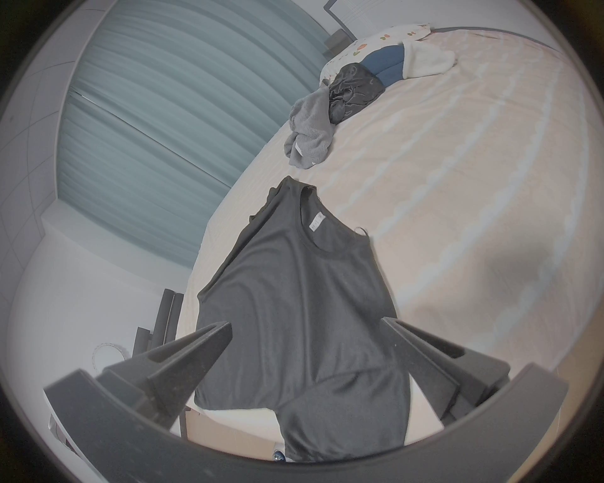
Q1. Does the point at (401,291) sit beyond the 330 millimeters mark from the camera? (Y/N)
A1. N

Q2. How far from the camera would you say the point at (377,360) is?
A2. Roughly 12.1 centimeters.

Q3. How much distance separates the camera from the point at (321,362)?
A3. I'd say 15.7 centimeters.

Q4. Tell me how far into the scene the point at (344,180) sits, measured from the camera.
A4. Roughly 27.1 centimeters.

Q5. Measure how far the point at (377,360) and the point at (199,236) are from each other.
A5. 240.4 centimeters

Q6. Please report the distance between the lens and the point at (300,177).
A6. It's about 39.8 centimeters away.

